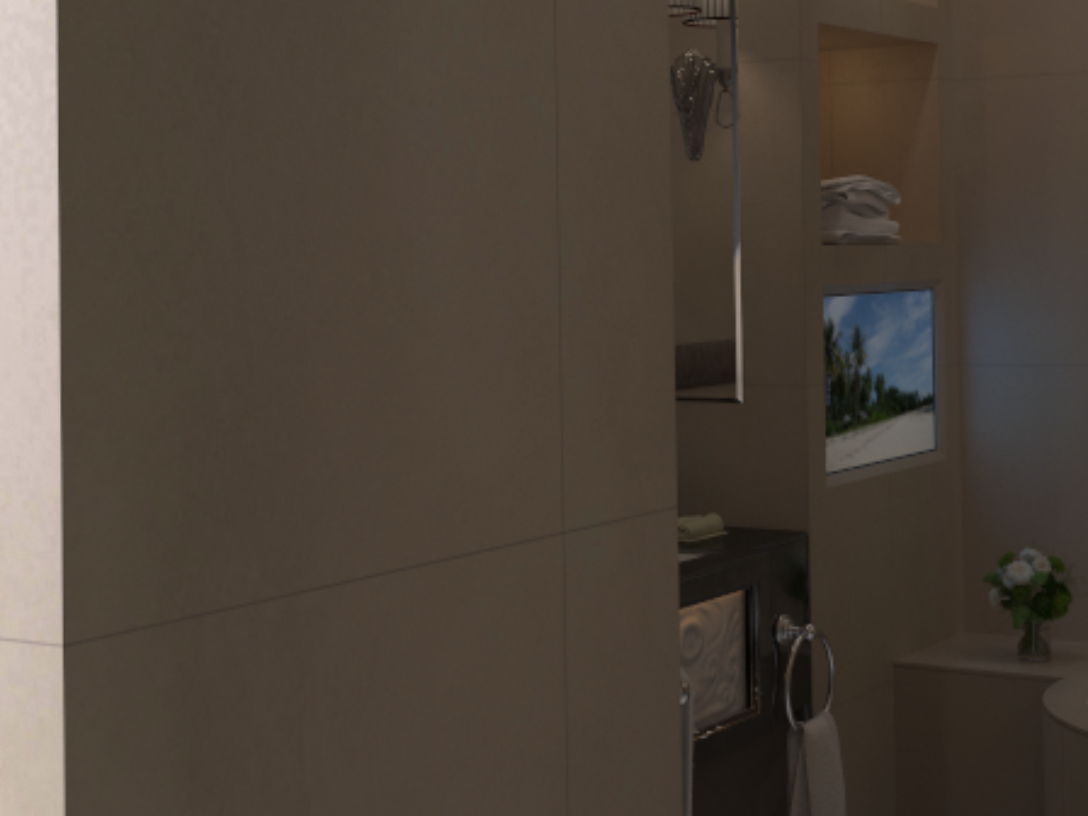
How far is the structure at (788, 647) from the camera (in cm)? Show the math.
Endpoints: (781, 613), (795, 731)
Real size: about 22.4 cm
Size in the image = sqrt((795 - 781)^2 + (731 - 613)^2) = 119 px
Focal length: about 2150 px
Distance from the camera = focal length * real size / size in the image = 2150 * 22.4 / 119 = 404.7 cm
